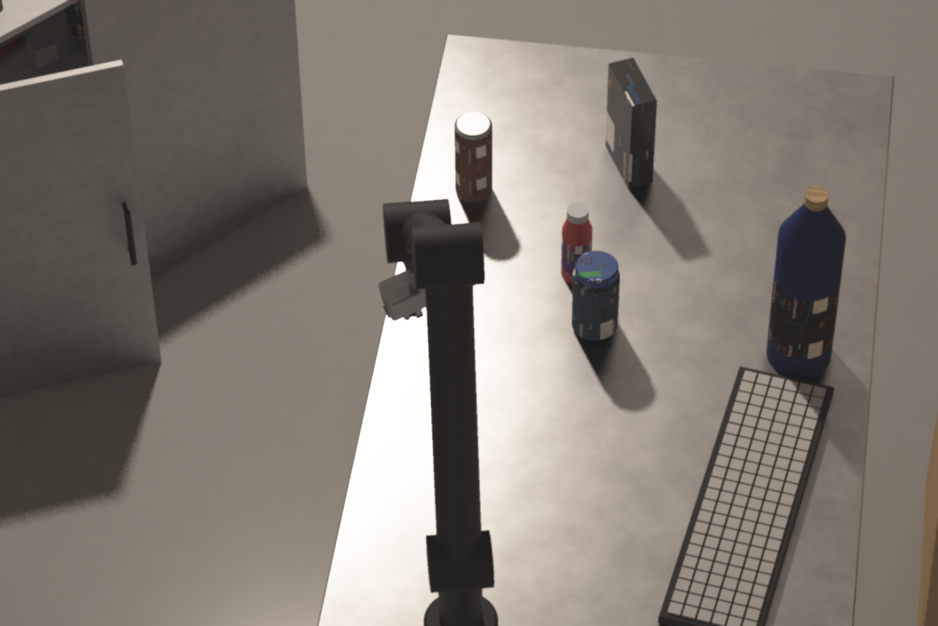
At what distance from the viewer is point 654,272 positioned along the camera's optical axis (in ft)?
13.73

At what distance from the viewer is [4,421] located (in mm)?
5237

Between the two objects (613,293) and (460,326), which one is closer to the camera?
(460,326)

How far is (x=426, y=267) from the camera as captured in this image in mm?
3361

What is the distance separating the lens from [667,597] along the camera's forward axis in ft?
12.46

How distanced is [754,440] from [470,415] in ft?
1.93

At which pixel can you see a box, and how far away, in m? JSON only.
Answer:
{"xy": [631, 122], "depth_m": 4.192}

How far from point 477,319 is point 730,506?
469 millimetres

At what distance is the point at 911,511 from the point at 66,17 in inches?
64.84

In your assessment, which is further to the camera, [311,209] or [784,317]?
[311,209]

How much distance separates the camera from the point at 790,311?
3.96 m

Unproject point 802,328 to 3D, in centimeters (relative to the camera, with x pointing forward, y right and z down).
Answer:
(397.9, 43.9, 2.0)

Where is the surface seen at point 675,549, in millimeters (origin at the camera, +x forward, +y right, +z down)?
(3865, 264, 303)

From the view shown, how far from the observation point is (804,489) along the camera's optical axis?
3.92 meters

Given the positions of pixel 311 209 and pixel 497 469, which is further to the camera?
pixel 311 209

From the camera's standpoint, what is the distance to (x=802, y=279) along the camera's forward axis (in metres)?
3.91

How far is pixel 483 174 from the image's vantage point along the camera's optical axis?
4.24 meters

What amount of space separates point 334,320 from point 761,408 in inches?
60.02

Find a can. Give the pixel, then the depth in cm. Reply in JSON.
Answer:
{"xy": [473, 157], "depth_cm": 420.4}
